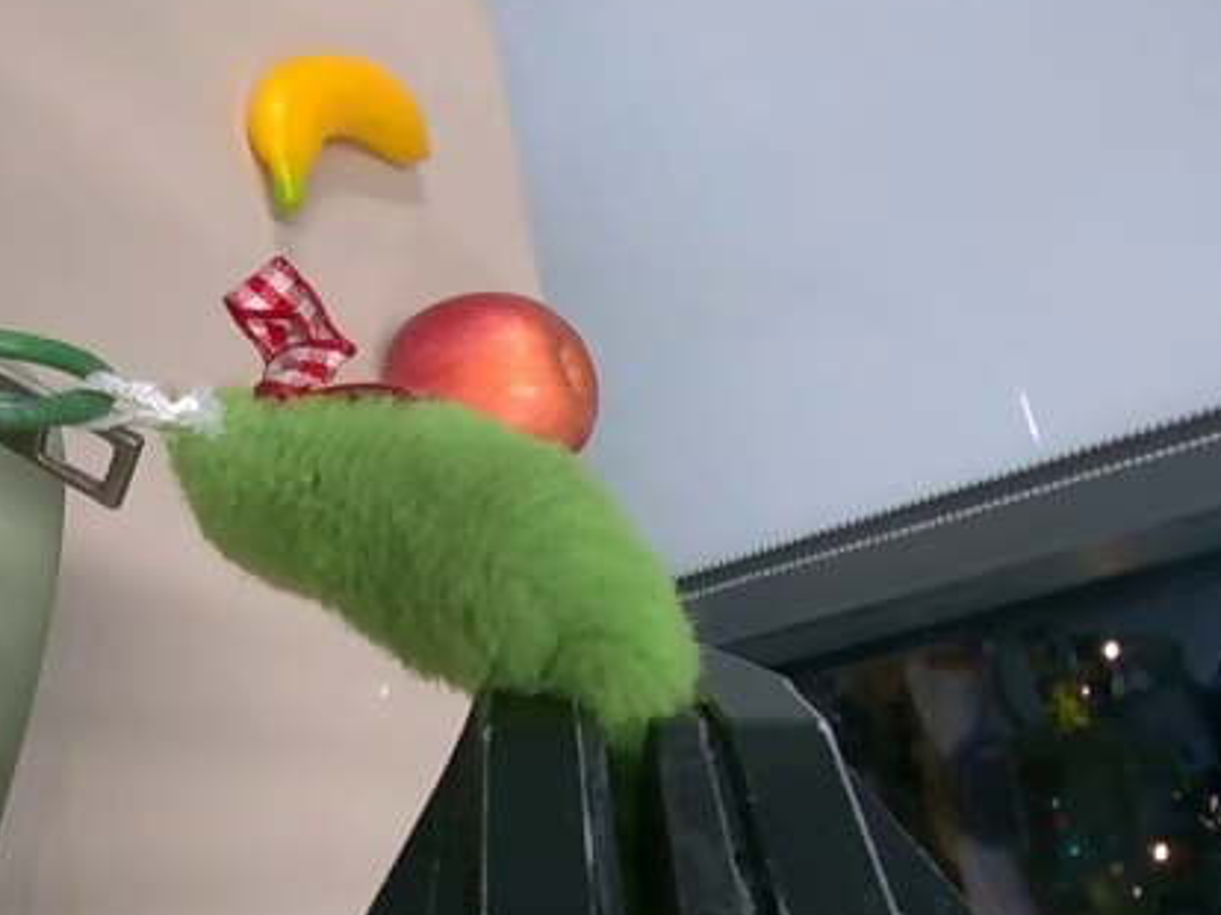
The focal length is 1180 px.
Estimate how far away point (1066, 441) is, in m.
0.733
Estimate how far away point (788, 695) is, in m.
0.084
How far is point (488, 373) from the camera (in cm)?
47.6
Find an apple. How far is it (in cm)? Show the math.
Location: (494, 352)
Endpoints: (405, 321), (596, 391)
Span in pixels = sqrt((596 - 405)**2 + (391 - 321)**2) = 203 px
Real span ~ 8.5 cm
Depth = focal length * real span / span in pixels = 1180 * 8.5 / 203 = 49.4 cm
